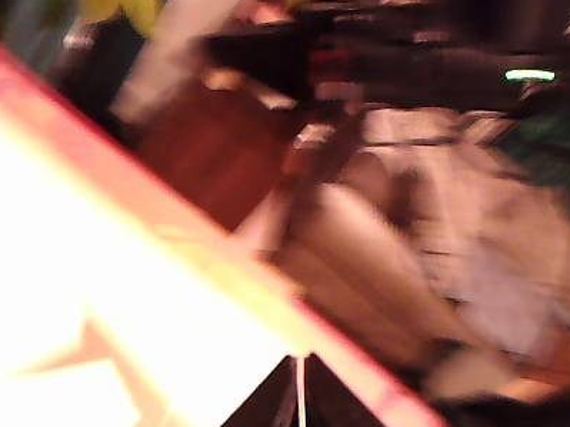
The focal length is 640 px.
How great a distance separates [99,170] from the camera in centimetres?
62.7

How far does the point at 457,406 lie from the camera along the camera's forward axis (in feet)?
1.76

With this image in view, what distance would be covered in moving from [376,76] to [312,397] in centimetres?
31.5

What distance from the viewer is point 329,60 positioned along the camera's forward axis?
0.40 meters

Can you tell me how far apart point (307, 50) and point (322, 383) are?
31.3cm

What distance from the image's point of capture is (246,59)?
409 mm

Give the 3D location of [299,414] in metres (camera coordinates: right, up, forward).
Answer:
(0.002, -0.035, 0.111)

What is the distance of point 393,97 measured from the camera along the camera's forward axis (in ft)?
1.32

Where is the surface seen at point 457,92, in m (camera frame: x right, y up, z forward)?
(0.105, 0.074, 0.397)

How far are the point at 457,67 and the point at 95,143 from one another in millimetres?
394

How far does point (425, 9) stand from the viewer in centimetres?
39.4

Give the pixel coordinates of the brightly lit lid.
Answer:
[27,312]

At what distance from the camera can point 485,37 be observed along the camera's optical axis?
38.2 centimetres

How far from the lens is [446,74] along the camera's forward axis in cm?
39.3
